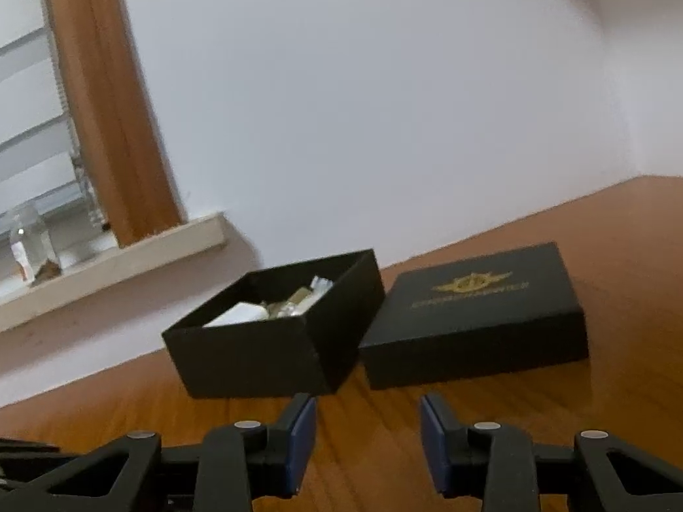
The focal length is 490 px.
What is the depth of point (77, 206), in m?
0.50
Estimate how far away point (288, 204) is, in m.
0.50
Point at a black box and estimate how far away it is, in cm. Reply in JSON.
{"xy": [506, 312], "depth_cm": 26.9}
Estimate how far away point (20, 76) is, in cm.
43.8
